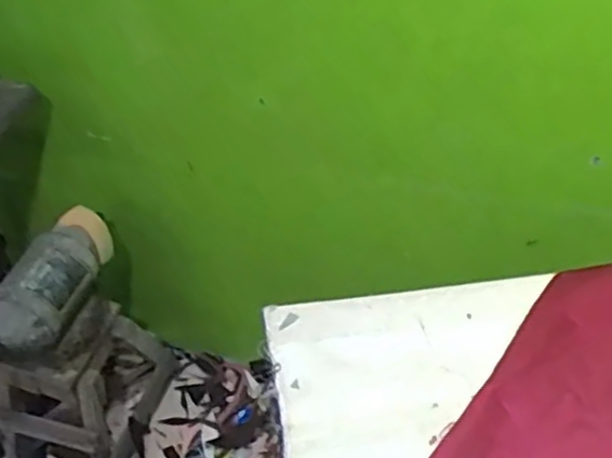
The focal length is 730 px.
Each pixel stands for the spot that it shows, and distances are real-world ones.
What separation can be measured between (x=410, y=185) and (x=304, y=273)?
0.896ft

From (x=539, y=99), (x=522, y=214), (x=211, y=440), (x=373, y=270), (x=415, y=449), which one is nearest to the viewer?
(x=415, y=449)

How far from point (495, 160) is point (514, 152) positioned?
0.103 ft

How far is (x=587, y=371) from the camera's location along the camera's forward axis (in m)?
0.73

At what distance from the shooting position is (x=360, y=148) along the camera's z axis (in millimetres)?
1133

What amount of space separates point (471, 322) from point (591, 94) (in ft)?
1.38

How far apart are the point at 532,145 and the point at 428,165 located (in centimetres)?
16.2

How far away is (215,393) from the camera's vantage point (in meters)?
1.64

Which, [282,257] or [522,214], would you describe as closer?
[522,214]

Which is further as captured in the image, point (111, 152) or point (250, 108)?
point (111, 152)

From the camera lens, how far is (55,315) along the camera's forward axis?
1184 millimetres

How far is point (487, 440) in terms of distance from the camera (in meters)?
0.68

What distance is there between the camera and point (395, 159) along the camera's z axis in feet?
3.75

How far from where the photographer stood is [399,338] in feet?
2.54

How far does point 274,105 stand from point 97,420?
25.89 inches

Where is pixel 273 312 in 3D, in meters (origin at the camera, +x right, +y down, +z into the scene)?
(-0.036, 0.093, 0.809)

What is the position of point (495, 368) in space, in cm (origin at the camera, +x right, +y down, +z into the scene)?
(19.4, 14.3, 73.9)

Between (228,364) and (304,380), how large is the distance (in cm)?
93.3

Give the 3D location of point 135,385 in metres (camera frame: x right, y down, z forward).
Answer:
(-0.374, 0.344, 1.623)

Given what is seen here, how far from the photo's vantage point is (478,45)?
3.216 feet

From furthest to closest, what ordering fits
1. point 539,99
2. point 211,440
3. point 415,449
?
point 211,440 → point 539,99 → point 415,449

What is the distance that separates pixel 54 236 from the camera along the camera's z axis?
1209mm

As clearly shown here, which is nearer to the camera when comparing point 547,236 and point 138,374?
point 547,236
